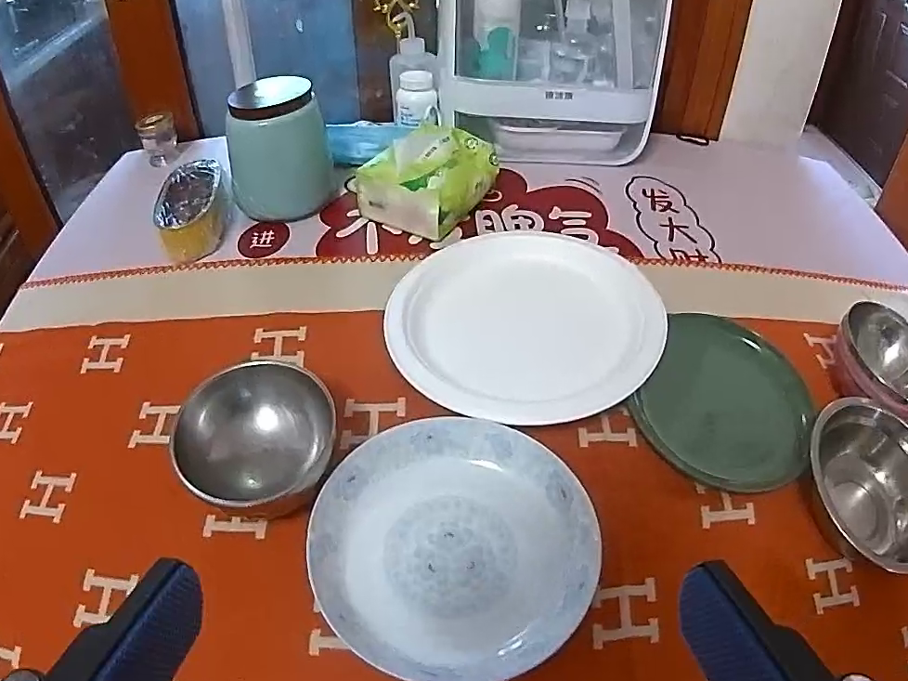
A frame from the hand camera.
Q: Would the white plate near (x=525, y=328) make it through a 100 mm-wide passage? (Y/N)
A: N
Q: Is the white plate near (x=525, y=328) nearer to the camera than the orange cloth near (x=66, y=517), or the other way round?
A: the orange cloth
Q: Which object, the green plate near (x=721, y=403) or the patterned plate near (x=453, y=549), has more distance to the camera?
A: the green plate
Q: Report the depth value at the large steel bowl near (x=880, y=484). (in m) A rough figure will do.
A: approximately 0.37 m
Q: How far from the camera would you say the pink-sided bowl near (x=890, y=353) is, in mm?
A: approximately 403 mm
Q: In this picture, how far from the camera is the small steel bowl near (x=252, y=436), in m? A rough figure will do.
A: approximately 0.38 m
